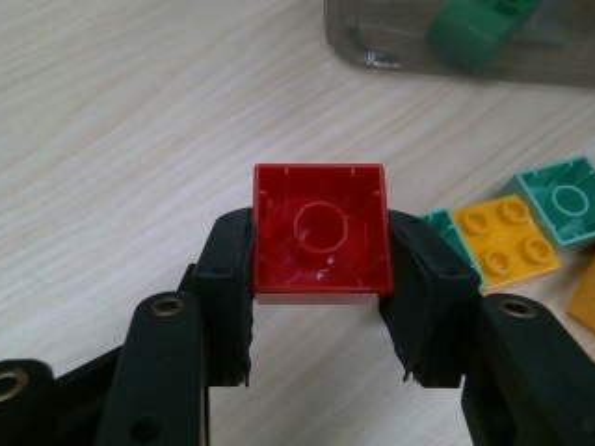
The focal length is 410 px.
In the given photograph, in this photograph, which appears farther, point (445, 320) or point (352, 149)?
point (352, 149)

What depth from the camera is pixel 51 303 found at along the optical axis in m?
0.155

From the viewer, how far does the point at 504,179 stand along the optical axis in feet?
0.609

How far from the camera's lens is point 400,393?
0.146 meters

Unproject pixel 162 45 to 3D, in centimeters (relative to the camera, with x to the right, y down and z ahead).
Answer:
(-7.3, -9.6, 21.5)

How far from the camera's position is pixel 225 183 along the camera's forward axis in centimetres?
18.0

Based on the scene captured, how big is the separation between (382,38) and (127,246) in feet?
0.549

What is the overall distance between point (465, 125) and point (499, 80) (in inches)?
1.43

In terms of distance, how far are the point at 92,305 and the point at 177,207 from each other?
52 mm

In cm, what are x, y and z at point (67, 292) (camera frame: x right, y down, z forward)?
(-9.1, 2.8, 15.7)

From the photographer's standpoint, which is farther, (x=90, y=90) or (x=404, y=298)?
(x=90, y=90)

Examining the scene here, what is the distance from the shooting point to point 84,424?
6.0cm

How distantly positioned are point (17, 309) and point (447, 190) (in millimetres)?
185

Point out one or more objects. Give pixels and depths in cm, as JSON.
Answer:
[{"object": "green brick", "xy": [476, 28], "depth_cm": 19.8}, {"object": "red brick", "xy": [320, 227], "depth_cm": 10.7}]

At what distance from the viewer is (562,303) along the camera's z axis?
161mm

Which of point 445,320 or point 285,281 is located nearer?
point 445,320

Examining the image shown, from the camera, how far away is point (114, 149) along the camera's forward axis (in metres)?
0.186

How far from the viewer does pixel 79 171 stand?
18.0 cm
